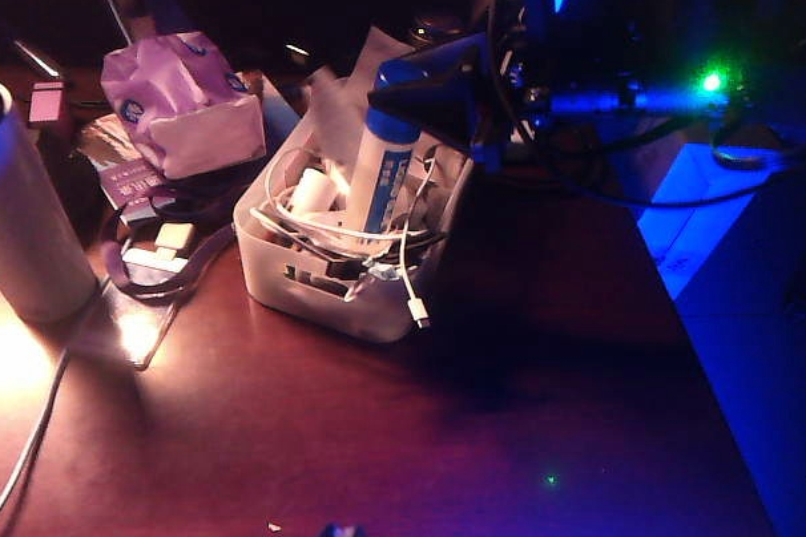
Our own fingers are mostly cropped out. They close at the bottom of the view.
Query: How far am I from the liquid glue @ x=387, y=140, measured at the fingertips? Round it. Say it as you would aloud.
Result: thirty-three centimetres
